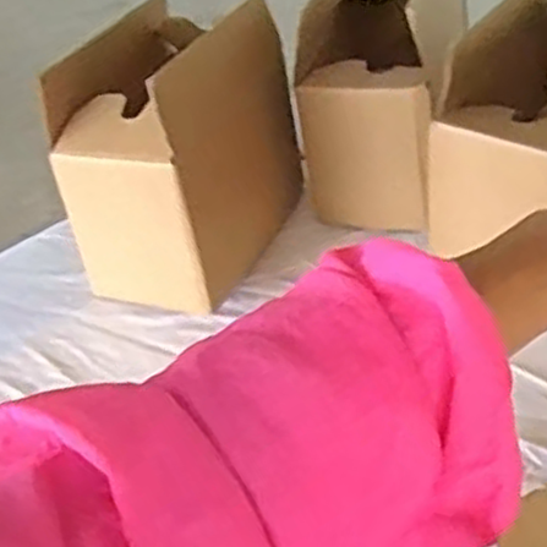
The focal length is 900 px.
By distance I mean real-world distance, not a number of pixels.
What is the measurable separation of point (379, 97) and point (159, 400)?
396 mm

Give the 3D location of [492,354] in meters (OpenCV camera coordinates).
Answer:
(0.071, 0.026, 0.292)

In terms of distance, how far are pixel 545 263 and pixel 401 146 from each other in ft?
0.97

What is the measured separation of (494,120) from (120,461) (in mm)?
415

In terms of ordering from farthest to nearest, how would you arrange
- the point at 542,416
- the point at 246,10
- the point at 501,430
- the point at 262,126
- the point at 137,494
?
1. the point at 262,126
2. the point at 246,10
3. the point at 542,416
4. the point at 501,430
5. the point at 137,494

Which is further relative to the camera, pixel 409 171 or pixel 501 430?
pixel 409 171

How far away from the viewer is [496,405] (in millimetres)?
291

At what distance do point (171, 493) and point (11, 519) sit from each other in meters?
0.04

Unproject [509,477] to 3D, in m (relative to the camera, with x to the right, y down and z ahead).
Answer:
(0.077, 0.066, 0.293)

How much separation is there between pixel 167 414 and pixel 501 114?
39.9 cm

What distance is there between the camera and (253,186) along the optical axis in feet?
2.28

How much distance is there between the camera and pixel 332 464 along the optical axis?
27.4cm

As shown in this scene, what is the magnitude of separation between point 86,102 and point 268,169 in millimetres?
162

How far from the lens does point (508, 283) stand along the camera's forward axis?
33.9 cm

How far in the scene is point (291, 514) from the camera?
0.27 m

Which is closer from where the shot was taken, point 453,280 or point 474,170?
point 453,280

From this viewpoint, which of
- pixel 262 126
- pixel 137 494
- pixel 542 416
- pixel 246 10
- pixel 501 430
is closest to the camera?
pixel 137 494

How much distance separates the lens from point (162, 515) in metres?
0.24

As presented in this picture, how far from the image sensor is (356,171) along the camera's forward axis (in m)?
0.65

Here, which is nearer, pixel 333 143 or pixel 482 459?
pixel 482 459

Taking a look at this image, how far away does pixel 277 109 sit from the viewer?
69.7 centimetres

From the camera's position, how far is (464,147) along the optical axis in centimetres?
57.9

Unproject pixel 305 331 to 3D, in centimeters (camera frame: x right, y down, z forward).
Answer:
(1.0, 1.9, 29.4)
